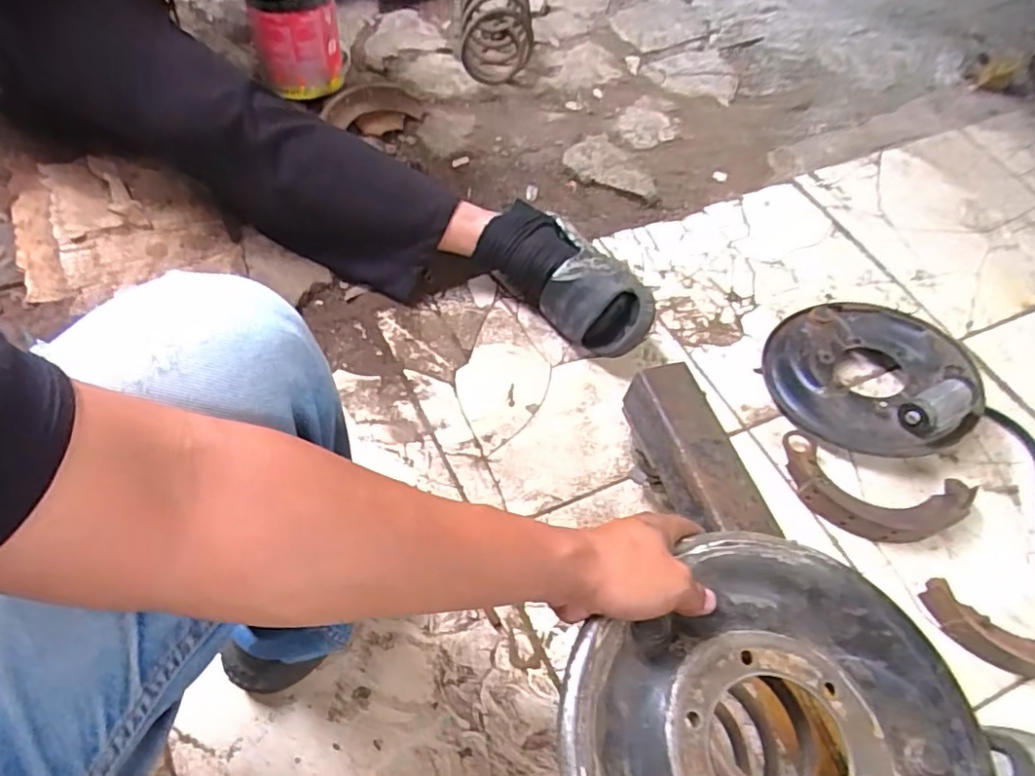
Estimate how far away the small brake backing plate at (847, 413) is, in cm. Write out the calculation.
Edge pixels: (760, 367), (985, 396)
True size parallel to the image plane ≈ 31.5 cm
Size in pixels = √((985 - 760)² + (396 - 367)²) = 227 px
Focal length ≈ 600 px
Depth = focal length · true size / size in pixels = 600 · 31.5 / 227 = 83.3 cm
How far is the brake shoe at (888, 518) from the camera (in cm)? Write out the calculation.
Edge pixels: (782, 446), (974, 503)
True size parallel to the image plane ≈ 25.4 cm
Size in pixels = √((974 - 782)² + (503 - 446)²) = 200 px
Depth = focal length · true size / size in pixels = 600 · 25.4 / 200 = 76.2 cm
